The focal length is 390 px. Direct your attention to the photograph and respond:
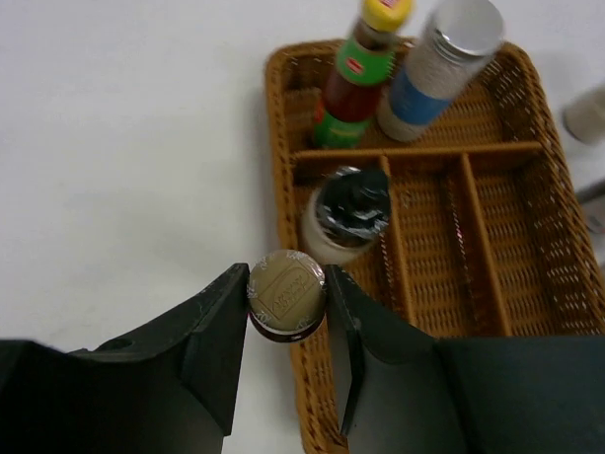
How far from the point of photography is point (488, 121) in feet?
1.473

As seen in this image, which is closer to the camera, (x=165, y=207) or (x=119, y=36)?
(x=165, y=207)

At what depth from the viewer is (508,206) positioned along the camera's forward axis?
42.7cm

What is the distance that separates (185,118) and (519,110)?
0.366 meters

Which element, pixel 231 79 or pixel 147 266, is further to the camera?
pixel 231 79

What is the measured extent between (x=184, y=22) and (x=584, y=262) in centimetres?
49.8

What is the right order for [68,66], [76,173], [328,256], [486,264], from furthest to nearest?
1. [68,66]
2. [76,173]
3. [486,264]
4. [328,256]

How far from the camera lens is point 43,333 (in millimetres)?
345

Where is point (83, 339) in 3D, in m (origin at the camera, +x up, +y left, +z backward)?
(-0.103, 0.201, -0.347)

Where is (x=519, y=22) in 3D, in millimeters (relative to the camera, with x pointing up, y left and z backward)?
(272, -288, -510)

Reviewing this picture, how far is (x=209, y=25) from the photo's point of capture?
0.452 meters

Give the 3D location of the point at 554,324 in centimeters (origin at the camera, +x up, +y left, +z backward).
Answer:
(-10.0, -25.9, -39.3)

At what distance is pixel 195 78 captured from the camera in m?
0.431

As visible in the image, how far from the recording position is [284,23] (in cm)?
46.5

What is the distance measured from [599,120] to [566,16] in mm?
187

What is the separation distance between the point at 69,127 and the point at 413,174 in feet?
1.207

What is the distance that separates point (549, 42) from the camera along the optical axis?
0.507 meters

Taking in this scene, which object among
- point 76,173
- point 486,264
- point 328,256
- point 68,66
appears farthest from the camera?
point 68,66

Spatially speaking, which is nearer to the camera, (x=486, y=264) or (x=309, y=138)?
(x=486, y=264)

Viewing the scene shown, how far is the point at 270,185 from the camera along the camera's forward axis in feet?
1.339

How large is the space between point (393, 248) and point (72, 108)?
36.3 cm

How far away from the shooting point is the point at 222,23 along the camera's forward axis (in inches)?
17.91

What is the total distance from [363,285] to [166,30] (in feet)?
1.201
